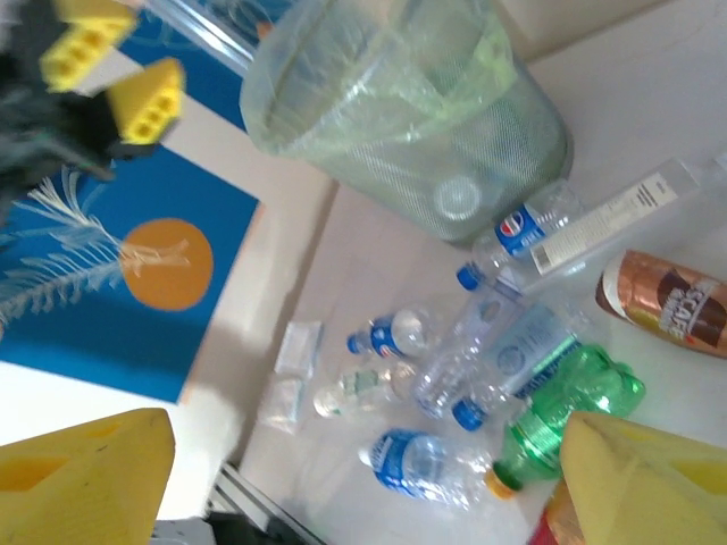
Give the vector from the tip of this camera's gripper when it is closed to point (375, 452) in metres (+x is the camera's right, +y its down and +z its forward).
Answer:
(0.014, 0.160, 0.384)

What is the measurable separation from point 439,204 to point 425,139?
0.330ft

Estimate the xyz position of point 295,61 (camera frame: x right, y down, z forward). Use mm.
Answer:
(-82, -264, 557)

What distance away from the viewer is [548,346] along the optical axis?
389 mm

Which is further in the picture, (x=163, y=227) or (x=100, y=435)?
(x=163, y=227)

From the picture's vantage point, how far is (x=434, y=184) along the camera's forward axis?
1.515 feet

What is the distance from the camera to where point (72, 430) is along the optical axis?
8.0cm

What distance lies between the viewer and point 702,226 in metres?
0.379

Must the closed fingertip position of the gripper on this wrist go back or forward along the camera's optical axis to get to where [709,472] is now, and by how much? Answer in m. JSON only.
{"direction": "back", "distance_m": 0.023}

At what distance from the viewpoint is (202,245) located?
819 millimetres

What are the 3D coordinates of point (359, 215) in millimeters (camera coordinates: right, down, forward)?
(-3, -107, 836)

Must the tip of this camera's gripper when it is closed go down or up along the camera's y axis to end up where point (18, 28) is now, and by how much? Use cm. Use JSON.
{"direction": "up", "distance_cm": 16.9}

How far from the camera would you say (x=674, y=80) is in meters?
0.463

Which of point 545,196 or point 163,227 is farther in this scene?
point 163,227

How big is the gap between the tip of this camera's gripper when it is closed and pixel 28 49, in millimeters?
284

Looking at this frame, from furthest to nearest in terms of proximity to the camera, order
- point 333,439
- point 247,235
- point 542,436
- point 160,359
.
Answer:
point 247,235, point 160,359, point 333,439, point 542,436

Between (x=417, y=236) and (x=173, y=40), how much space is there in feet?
1.855

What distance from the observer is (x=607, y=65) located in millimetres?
538

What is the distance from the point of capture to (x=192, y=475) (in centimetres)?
79.9

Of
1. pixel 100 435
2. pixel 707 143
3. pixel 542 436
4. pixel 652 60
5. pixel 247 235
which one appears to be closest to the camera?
pixel 100 435

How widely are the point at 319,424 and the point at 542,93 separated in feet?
1.738

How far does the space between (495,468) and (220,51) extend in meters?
0.823

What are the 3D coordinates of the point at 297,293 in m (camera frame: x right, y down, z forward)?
(-0.134, 0.044, 0.935)

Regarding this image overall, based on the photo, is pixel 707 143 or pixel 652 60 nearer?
pixel 707 143

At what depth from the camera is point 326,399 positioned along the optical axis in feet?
1.988

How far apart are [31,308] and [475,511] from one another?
0.669 meters

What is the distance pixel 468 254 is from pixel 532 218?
132 mm
